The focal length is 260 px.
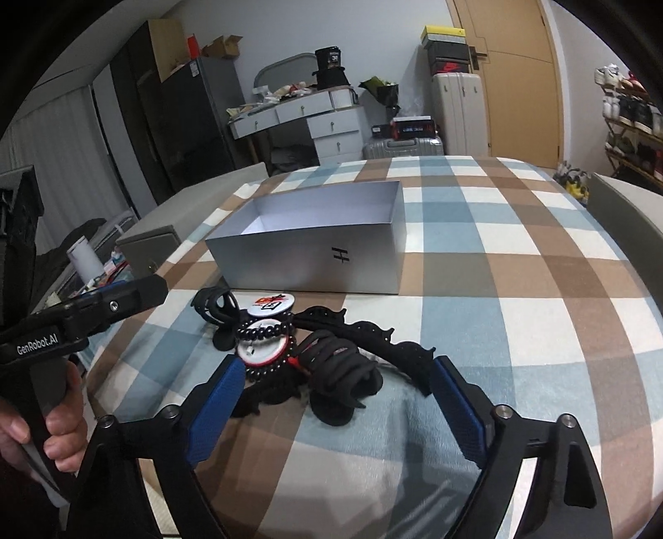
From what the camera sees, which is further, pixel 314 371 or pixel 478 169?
pixel 478 169

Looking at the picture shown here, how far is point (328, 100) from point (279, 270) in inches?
63.03

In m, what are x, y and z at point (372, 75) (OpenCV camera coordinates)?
(0.262, -1.635, 1.454)

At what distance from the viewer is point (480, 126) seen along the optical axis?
115.6 cm

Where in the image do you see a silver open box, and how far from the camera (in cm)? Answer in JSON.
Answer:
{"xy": [307, 257], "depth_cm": 20.1}

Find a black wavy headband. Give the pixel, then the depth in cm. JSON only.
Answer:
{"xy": [373, 336], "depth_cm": 14.1}

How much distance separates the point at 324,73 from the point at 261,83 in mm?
721

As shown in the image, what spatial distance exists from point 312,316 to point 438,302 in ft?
0.33

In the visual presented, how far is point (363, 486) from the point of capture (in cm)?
10.1

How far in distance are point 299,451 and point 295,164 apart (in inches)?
80.27

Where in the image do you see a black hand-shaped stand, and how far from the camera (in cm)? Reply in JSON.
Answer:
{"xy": [344, 373], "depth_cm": 12.0}

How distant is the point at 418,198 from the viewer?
338 mm

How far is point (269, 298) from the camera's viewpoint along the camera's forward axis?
0.736 ft

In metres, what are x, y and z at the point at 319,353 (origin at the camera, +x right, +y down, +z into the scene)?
(-0.010, 0.033, 0.126)

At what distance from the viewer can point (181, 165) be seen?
1.83 meters

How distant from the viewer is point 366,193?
24.6 centimetres

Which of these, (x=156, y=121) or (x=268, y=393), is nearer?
(x=268, y=393)

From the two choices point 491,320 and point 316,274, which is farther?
point 316,274

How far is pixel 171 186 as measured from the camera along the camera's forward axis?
2.05 meters

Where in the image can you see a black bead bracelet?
[265,332]

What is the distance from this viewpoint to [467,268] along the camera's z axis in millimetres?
207
